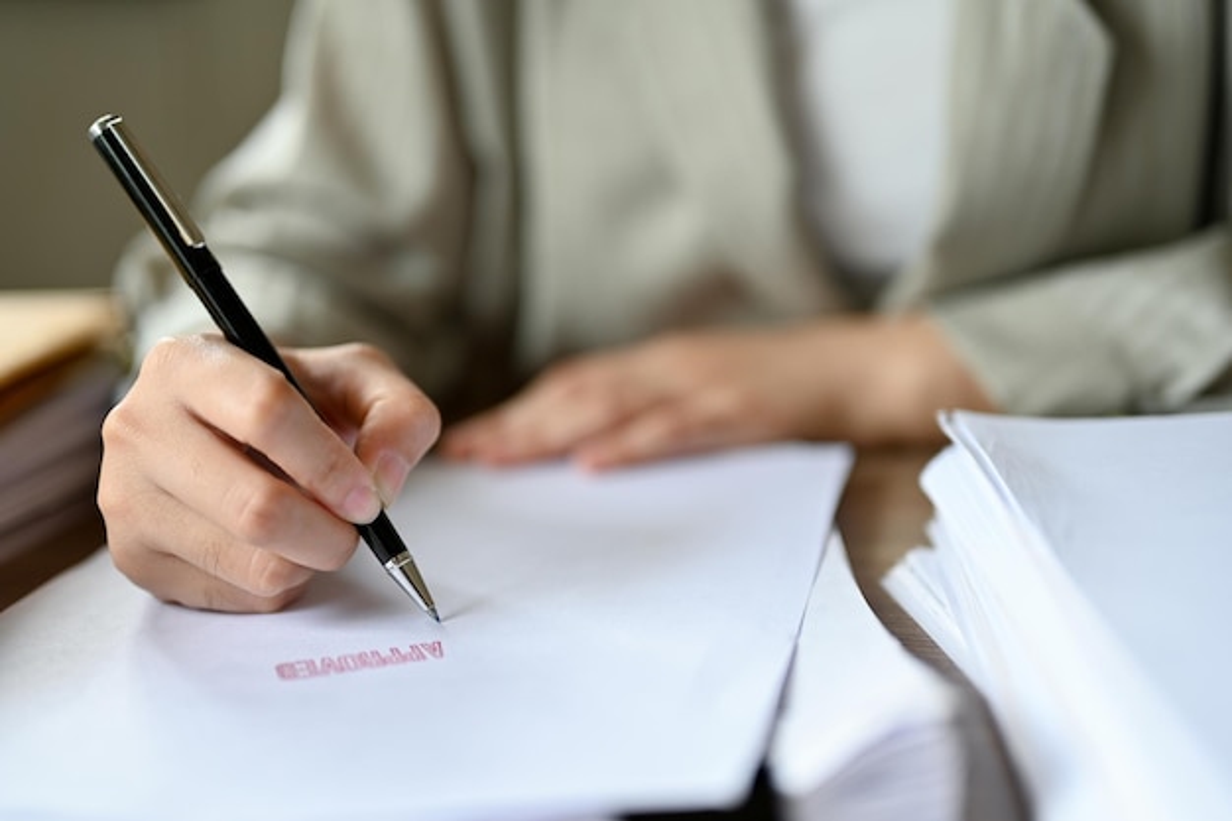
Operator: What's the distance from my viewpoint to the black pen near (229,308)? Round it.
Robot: 0.46 metres
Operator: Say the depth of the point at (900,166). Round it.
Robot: 0.66 metres
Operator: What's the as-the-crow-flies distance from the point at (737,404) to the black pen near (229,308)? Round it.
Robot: 0.20 metres
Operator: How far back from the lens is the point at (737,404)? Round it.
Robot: 0.61 metres
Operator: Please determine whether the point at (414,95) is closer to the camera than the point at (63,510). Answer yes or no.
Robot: No
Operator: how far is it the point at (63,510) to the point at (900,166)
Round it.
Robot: 0.28 metres
